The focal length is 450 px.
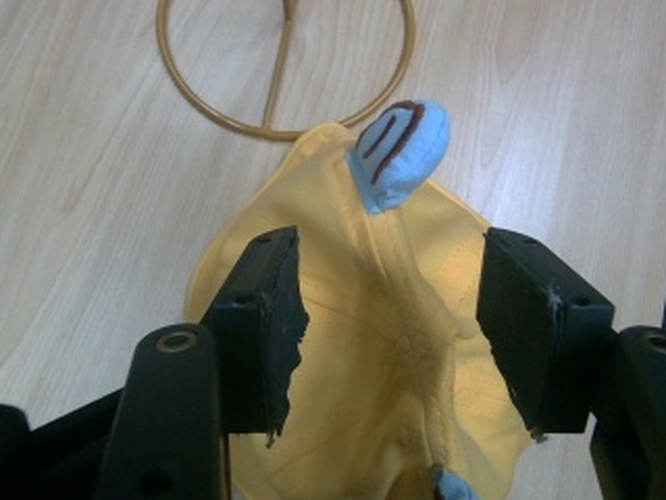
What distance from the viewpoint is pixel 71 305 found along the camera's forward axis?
0.251 meters

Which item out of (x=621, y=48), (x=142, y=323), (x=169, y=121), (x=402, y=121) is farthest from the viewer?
(x=621, y=48)

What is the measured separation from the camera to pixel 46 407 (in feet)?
0.791

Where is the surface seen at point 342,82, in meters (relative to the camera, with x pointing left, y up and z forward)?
(-0.006, 0.104, 0.282)

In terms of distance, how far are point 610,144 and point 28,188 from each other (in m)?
0.353

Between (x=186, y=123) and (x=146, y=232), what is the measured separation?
6.9 centimetres

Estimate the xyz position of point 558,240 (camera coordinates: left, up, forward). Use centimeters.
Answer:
(-13.6, 0.6, 26.7)

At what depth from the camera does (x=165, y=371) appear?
66mm

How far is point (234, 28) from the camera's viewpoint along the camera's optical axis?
286 millimetres

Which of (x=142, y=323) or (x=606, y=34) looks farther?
(x=606, y=34)

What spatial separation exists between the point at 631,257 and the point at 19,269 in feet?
1.164

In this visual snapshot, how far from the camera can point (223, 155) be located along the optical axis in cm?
27.0

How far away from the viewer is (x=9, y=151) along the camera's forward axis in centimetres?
26.6

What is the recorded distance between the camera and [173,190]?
0.265 metres

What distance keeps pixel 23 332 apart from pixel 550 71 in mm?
350

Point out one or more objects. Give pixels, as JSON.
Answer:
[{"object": "ring", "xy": [277, 84]}, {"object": "yellow hat", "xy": [377, 344]}]

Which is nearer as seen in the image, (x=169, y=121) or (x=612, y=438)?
(x=612, y=438)

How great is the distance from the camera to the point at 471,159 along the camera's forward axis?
27.4 centimetres
